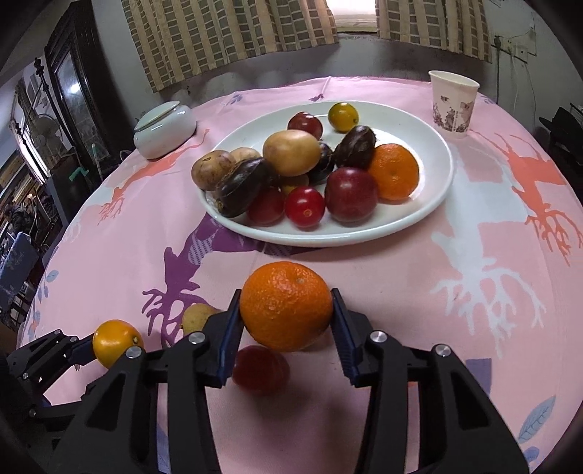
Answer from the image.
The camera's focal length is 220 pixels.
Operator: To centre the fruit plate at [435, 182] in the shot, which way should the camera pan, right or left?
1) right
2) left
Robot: 1)
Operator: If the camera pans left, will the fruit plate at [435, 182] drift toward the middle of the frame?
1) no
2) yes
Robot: 1)
